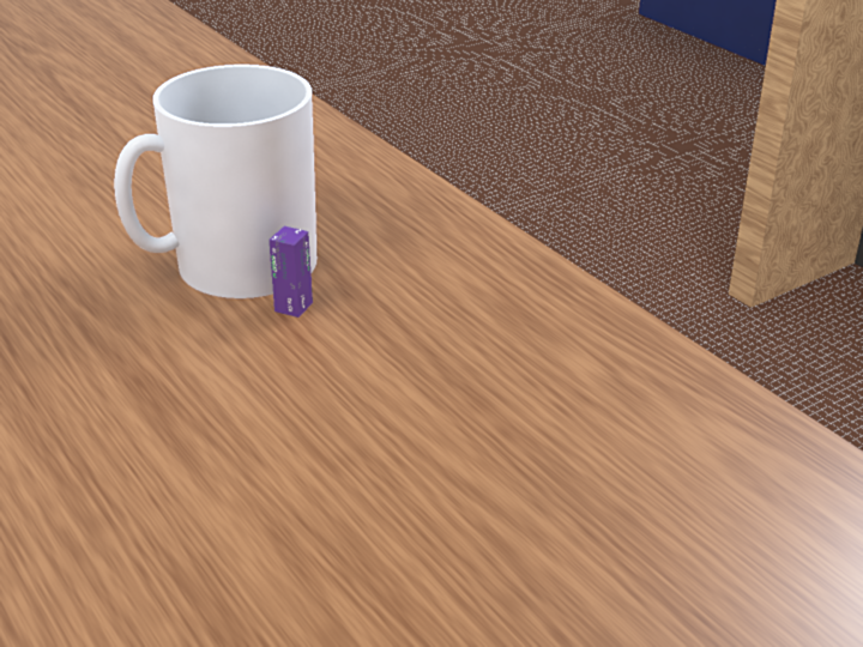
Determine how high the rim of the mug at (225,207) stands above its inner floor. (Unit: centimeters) About 12 centimetres
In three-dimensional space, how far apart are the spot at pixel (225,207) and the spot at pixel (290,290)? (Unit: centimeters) About 6 centimetres
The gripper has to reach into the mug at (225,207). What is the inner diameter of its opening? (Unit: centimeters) About 9 centimetres
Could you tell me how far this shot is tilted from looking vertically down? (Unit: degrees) About 57 deg
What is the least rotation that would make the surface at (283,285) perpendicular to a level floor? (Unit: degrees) About 0 deg
